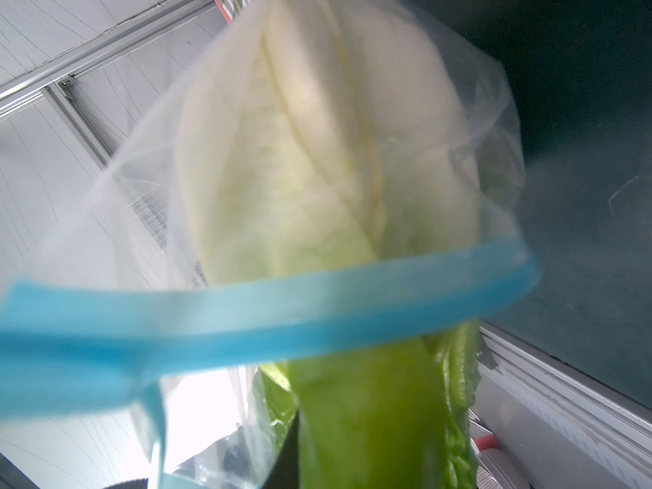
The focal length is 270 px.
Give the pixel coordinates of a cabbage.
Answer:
[318,170]

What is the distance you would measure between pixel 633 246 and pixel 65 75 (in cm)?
88.4

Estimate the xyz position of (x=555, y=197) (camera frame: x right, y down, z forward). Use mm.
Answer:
(145, -28, 166)

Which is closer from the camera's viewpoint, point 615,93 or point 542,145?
point 615,93

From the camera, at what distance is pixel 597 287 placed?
0.176m

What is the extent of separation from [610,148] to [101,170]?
816mm

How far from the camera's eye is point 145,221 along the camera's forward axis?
61.7 cm

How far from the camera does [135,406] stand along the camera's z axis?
14.3 centimetres

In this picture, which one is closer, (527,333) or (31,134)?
(527,333)

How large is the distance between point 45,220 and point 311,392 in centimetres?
81.6

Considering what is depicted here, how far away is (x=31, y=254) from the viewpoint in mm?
611

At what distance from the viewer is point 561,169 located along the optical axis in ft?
0.504

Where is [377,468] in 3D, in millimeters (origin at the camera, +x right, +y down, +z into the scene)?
(11, 43, 58)

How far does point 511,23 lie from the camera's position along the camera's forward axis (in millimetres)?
135

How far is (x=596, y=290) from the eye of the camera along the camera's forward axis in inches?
7.01

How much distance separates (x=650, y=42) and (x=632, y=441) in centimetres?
30.2

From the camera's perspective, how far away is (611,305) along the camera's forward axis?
0.174 m

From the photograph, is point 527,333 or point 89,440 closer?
point 527,333
